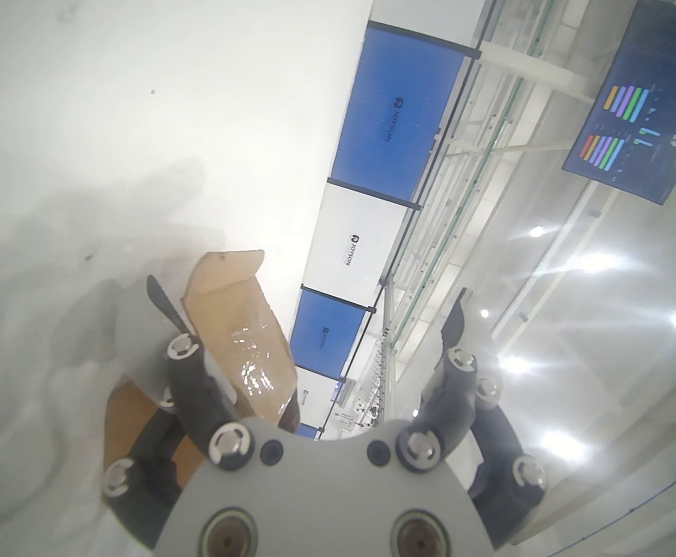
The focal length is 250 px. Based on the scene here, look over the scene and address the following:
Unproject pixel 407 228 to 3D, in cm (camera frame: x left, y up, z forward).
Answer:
(-92.2, 58.1, 294.3)

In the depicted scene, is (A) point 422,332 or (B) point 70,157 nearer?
(B) point 70,157

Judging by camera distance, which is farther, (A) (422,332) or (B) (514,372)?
(A) (422,332)

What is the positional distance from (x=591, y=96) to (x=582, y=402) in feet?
13.643

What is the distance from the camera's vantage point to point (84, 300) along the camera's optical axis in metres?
0.093

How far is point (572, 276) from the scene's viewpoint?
12.050ft

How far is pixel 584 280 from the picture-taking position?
3.544 m

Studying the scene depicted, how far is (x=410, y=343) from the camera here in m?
6.174

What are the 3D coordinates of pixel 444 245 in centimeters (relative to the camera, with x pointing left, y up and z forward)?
(-237.1, 68.4, 513.7)

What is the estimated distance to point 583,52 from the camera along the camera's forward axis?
2.564 meters

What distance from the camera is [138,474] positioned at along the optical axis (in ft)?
0.218

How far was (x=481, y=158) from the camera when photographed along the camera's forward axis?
434.8 centimetres

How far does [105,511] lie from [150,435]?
0.137m

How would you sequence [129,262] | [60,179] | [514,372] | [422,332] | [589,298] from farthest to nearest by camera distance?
1. [422,332]
2. [514,372]
3. [589,298]
4. [129,262]
5. [60,179]

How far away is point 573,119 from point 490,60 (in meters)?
1.755

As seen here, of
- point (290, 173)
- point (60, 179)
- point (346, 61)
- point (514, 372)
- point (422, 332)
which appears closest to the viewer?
point (60, 179)

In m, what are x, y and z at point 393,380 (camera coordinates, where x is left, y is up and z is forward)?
(-1.631, -2.531, 6.262)

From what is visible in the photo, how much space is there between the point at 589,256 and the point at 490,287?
1.503 meters

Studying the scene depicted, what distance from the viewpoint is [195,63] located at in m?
0.105

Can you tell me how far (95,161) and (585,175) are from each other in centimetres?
331.6

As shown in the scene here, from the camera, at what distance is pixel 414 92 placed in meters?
2.415

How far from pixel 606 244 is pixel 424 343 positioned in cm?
369.8

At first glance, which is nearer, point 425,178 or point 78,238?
point 78,238
